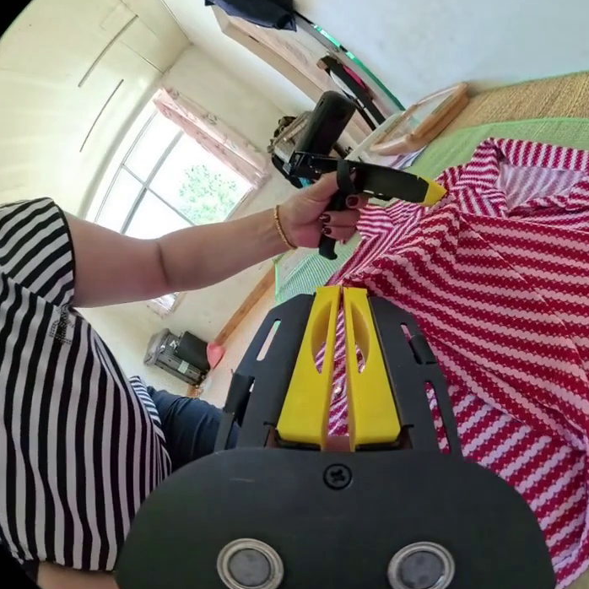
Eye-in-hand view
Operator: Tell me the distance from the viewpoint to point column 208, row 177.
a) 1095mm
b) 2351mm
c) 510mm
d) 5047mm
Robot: b)
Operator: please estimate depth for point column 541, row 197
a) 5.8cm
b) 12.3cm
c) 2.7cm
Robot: b)
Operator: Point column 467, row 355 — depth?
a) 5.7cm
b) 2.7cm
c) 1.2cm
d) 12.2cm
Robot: d)
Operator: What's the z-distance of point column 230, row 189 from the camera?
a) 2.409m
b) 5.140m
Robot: a)
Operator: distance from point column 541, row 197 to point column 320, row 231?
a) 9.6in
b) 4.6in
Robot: a)
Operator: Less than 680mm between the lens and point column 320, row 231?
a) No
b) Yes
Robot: b)
